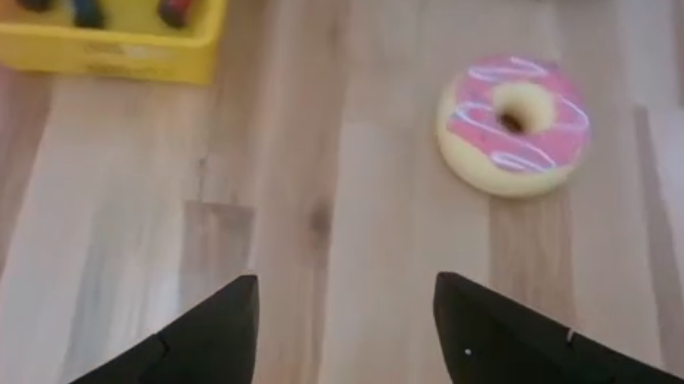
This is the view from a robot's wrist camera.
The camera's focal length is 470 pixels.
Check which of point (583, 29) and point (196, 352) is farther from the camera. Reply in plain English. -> Between point (196, 352) and point (583, 29), the one that lies farther from the camera is point (583, 29).
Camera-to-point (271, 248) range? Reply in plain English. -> The camera sees point (271, 248) at a depth of 25.5 cm.
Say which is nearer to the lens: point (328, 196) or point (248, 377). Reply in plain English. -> Between point (328, 196) and point (248, 377), the lens is nearest to point (248, 377).
